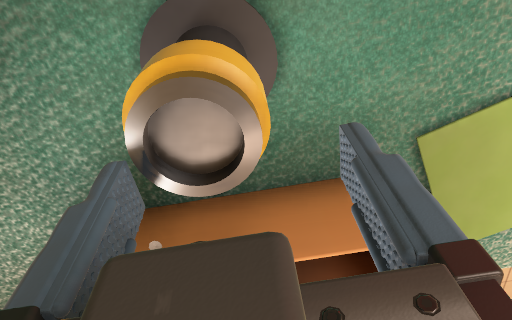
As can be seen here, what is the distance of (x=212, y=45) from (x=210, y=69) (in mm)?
22

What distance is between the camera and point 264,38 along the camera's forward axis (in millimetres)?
242

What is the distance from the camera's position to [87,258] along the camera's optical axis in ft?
0.345

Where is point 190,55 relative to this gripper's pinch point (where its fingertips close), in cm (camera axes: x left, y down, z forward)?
(1.9, -4.8, -1.3)

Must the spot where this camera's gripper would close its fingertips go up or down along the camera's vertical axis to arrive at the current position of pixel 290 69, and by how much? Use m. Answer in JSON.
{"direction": "up", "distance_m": 0.074}

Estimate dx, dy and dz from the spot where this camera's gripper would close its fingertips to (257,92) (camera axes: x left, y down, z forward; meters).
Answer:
(-0.009, -0.034, -0.003)

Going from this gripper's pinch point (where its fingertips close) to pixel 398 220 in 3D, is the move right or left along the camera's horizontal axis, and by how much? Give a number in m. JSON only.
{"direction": "right", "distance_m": 0.049}

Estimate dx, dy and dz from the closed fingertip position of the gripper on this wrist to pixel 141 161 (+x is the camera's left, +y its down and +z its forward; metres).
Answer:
(0.042, -0.003, -0.005)

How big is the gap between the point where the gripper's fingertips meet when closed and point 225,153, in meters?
0.011

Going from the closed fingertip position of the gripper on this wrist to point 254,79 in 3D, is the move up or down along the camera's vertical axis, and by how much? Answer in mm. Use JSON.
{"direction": "up", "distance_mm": 41}

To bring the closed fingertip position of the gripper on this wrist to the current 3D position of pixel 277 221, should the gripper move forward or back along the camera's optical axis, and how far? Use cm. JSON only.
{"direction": "forward", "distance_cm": 12.4}

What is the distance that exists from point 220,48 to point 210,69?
0.81 inches

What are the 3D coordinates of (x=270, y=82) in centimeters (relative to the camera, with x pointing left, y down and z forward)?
(-1.1, -5.9, 26.0)

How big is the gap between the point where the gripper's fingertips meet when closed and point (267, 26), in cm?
12.7

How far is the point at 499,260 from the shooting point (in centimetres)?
39.9

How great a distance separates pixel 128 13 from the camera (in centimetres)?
23.6

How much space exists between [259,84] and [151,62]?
50 mm

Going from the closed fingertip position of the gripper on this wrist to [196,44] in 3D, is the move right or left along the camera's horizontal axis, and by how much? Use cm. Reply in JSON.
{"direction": "left", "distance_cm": 1.9}

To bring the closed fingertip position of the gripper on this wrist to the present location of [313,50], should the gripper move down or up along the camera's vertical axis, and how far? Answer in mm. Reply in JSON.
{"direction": "up", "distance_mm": 86}

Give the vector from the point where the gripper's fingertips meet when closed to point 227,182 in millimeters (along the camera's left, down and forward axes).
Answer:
(5, 7, 4)
